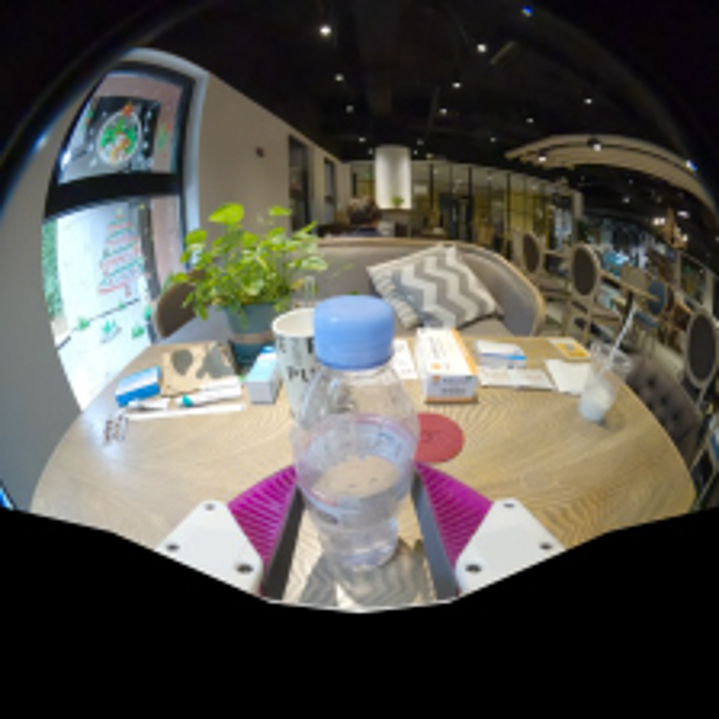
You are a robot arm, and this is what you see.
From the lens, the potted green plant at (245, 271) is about 41.9cm away.
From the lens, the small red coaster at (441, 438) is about 33.1cm away.
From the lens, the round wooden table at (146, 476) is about 25.0cm away.
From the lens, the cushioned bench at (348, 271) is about 141.3cm away.
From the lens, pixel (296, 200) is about 350.3cm away.
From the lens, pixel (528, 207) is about 476.8cm away.
